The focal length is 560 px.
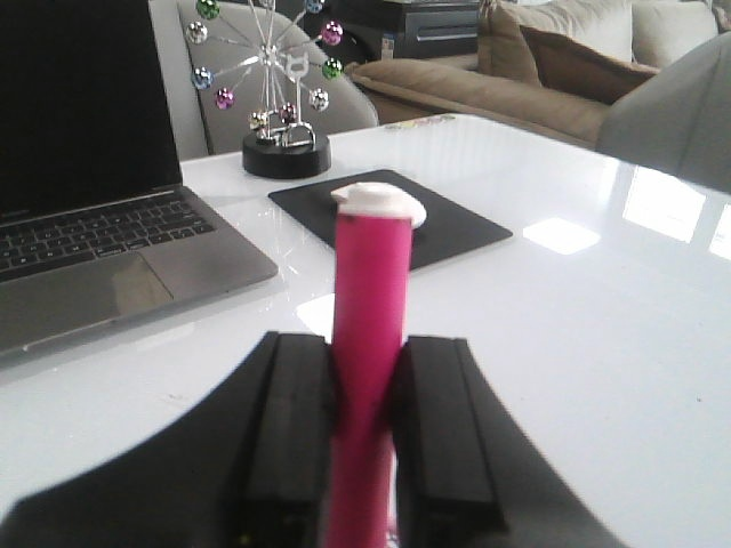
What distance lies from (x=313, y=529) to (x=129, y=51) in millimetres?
551

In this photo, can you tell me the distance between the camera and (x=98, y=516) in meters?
0.062

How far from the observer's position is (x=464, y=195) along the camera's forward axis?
0.614m

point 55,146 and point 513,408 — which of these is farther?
point 55,146

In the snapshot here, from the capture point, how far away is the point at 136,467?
0.071m

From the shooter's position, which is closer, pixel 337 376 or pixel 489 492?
pixel 489 492

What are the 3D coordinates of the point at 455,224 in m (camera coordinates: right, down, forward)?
(0.086, -0.024, 0.545)

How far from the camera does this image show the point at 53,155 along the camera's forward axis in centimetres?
51.4

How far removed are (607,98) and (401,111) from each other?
22.05 inches

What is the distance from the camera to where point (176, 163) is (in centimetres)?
58.2

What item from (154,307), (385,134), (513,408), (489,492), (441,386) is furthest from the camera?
(385,134)

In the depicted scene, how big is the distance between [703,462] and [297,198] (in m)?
0.421

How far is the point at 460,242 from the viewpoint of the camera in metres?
0.512

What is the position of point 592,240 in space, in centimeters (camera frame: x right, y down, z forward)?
(21.3, -0.8, 53.0)

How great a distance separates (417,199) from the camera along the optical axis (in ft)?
1.967

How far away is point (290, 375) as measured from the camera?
0.097 metres

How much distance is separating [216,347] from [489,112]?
1160 millimetres

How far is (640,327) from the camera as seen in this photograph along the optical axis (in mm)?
408

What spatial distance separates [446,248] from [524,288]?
8.2cm

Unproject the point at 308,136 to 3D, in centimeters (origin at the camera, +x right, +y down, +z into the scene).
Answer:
(-6.8, -13.3, 66.6)

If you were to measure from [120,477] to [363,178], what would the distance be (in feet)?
1.936

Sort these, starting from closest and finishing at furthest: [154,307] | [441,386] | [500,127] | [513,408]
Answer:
[441,386] → [513,408] → [154,307] → [500,127]
